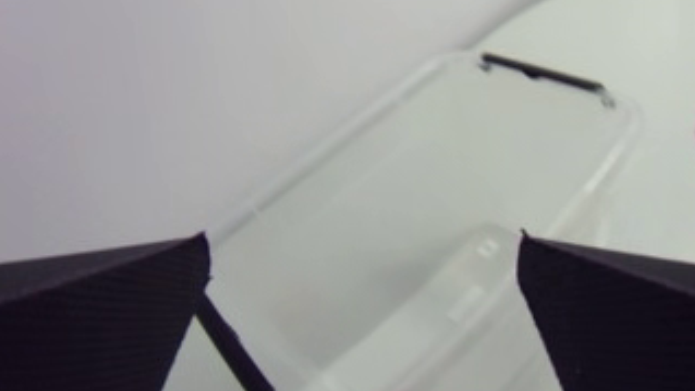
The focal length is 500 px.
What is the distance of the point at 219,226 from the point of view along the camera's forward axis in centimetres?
33.2

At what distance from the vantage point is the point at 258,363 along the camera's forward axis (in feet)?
0.791

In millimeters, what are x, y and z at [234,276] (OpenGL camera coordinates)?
(-80, -59, -346)

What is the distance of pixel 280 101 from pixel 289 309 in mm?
299

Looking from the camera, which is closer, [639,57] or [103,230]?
[103,230]

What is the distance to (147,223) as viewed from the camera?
55.3 cm

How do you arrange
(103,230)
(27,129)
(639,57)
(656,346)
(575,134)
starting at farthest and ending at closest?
(639,57)
(103,230)
(27,129)
(575,134)
(656,346)

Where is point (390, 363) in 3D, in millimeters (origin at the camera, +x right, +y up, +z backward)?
(36, -147, -411)

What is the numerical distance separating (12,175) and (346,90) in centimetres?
43.0

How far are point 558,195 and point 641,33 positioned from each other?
0.409 metres

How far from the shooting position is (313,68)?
60.7cm

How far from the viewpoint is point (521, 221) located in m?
0.453

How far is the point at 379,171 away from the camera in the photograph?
391 millimetres

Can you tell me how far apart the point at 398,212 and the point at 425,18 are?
15.07 inches

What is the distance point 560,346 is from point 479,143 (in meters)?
0.356

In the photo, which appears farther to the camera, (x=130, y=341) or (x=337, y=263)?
(x=337, y=263)

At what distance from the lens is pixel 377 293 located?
0.430m

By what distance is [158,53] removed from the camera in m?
0.488

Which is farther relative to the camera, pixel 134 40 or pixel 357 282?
pixel 134 40

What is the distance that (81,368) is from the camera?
65 millimetres

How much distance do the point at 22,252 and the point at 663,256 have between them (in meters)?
0.647

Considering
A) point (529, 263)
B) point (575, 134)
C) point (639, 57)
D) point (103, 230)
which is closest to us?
point (529, 263)

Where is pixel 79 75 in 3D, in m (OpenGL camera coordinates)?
(-0.277, 0.114, -0.446)
